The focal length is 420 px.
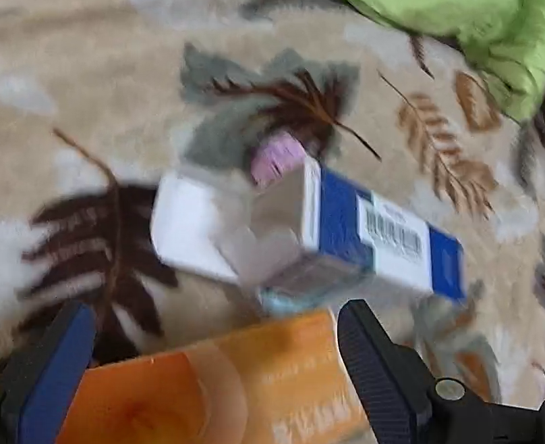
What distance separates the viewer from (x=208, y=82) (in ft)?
0.717

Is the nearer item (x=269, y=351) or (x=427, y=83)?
(x=269, y=351)

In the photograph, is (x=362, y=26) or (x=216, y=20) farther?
(x=362, y=26)

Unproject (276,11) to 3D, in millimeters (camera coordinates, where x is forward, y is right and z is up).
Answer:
(304, 7, 169)

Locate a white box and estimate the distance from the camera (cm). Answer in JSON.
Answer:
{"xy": [192, 227], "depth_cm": 14.7}

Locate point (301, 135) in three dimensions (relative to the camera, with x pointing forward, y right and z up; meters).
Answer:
(0.244, 0.018, 0.051)

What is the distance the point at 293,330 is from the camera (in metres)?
0.135

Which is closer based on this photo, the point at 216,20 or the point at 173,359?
the point at 173,359

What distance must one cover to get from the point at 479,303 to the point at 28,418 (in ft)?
0.958

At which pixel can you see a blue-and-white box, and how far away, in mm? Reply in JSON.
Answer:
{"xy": [354, 227], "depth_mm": 152}

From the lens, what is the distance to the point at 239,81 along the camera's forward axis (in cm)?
23.4

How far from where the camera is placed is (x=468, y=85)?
0.496 meters

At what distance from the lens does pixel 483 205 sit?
13.45 inches

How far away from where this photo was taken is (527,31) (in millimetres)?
526

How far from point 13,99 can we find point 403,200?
0.794 ft

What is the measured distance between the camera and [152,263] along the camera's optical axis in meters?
0.156

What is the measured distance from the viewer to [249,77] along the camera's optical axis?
9.49 inches

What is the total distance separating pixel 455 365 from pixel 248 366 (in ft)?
0.561
